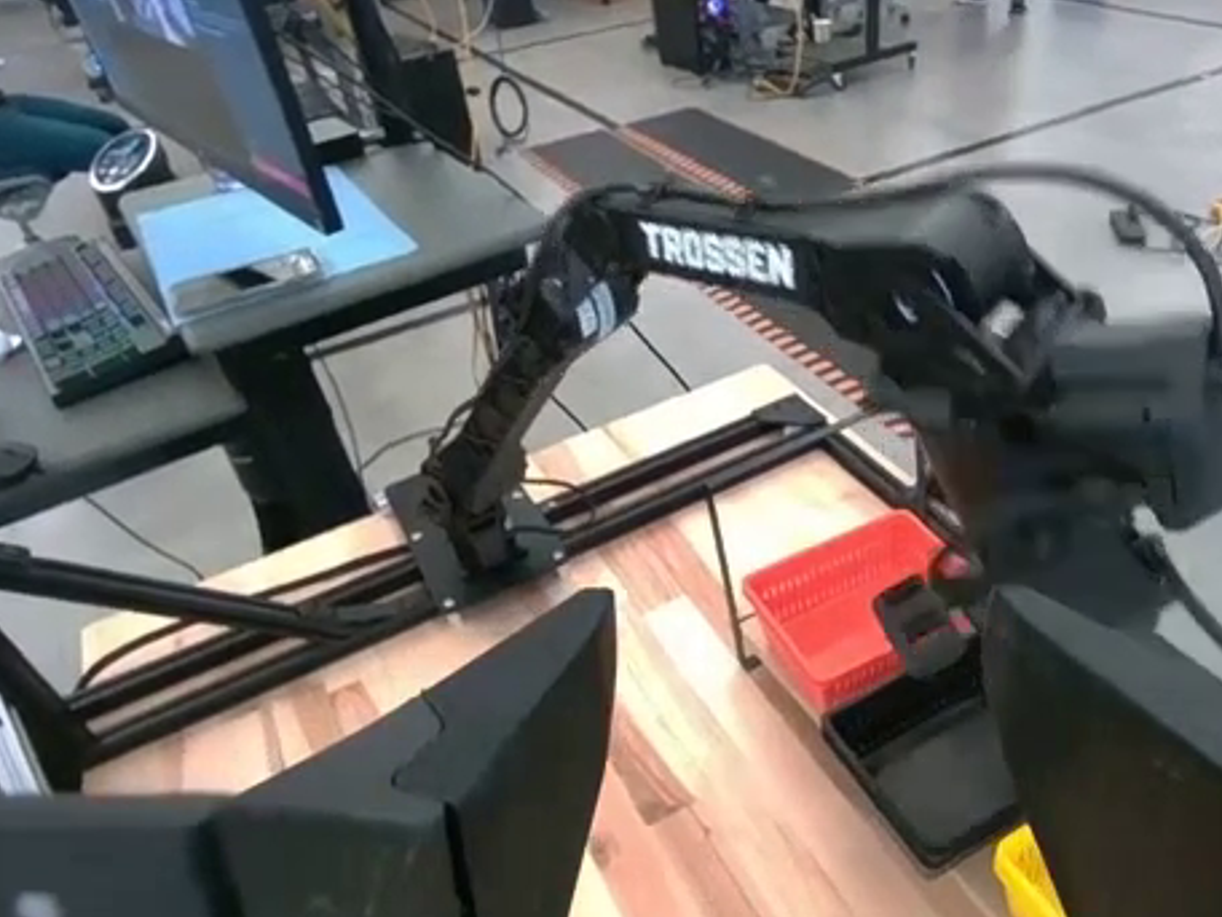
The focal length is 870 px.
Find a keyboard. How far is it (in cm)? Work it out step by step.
Pixel: (97, 296)
Opposite edges: (26, 348), (127, 282)
Span in the image = √((127 − 26)² + (348 − 282)²) = 121 px
Real span ≈ 16.2 cm
Distance from the camera = focal length × real span / span in the image = 870 × 16.2 / 121 = 116.5 cm
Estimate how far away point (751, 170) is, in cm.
425.0
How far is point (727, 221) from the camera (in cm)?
42.4
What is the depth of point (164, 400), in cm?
102.9
